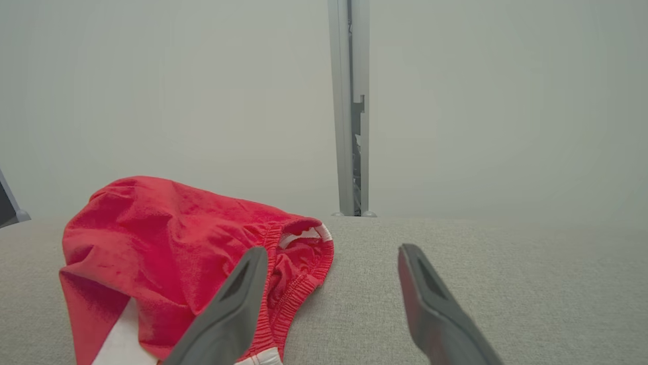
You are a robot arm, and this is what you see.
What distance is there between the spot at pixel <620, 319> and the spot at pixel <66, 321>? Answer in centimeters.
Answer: 47.0 cm.
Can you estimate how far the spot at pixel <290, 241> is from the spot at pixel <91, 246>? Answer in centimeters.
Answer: 16.9 cm.
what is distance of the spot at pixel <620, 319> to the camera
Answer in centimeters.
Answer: 24.1 cm.
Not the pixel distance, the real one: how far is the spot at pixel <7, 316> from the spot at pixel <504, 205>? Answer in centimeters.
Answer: 80.7 cm.
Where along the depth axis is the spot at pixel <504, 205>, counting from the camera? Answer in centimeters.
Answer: 70.1 cm.
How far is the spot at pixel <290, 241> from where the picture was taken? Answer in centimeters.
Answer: 32.5 cm.
